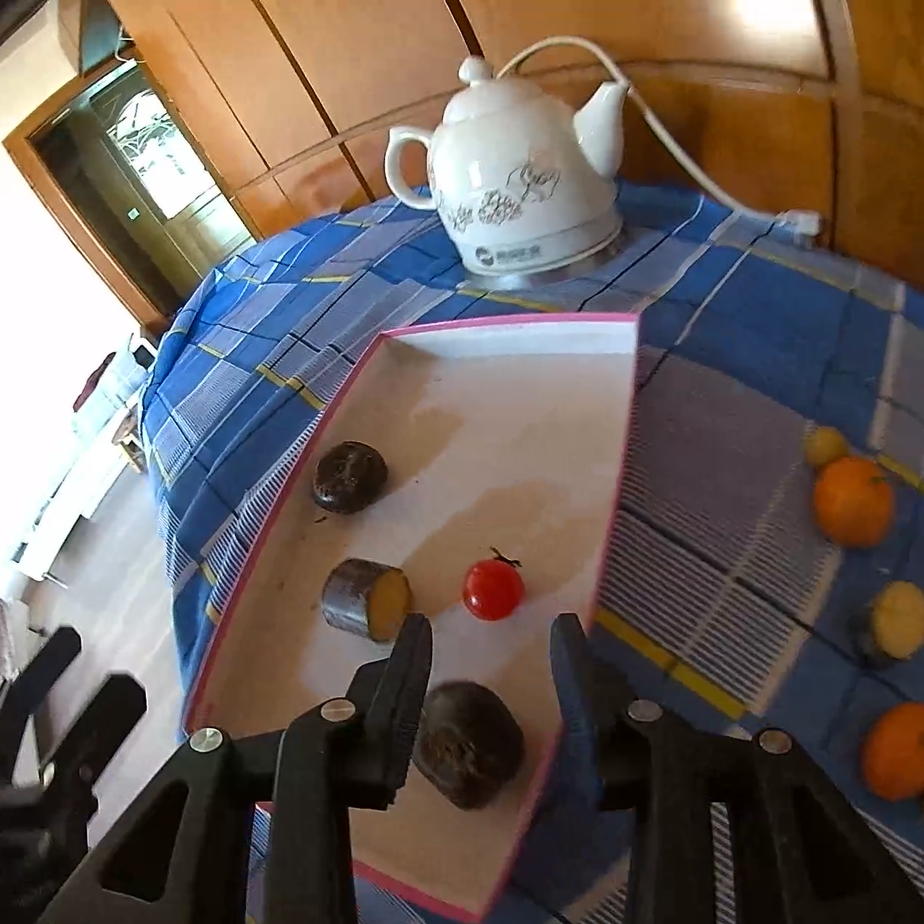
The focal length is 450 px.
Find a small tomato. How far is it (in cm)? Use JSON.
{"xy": [493, 590], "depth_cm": 17.9}
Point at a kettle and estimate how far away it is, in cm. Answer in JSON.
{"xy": [522, 182], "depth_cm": 25.4}
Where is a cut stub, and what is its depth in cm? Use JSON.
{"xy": [368, 600], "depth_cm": 18.0}
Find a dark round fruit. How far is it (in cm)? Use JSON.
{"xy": [469, 748], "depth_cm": 14.0}
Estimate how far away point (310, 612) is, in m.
0.230
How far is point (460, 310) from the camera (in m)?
0.342
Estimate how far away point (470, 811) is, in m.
0.153
